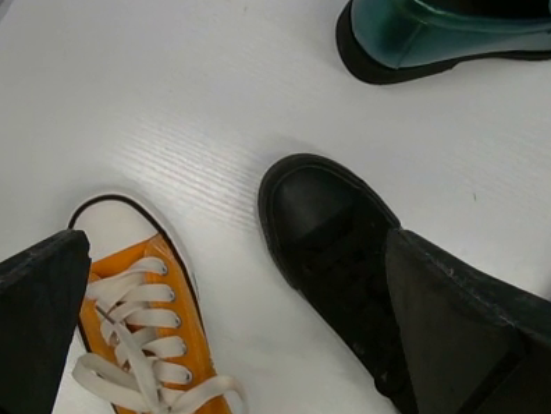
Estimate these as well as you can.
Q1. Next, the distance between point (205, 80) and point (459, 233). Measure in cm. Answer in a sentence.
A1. The segment joining point (205, 80) and point (459, 233) has a length of 23 cm.

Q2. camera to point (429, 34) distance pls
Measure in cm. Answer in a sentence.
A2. The distance between the lens and point (429, 34) is 35 cm.

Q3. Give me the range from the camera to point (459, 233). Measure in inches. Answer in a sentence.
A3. Looking through the camera, point (459, 233) is about 17 in away.

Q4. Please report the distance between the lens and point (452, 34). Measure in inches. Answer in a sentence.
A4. From where the picture was taken, point (452, 34) is about 14 in away.

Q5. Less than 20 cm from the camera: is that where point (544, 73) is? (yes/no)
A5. No

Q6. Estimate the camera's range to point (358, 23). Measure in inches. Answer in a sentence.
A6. The distance from the camera to point (358, 23) is 15 in.

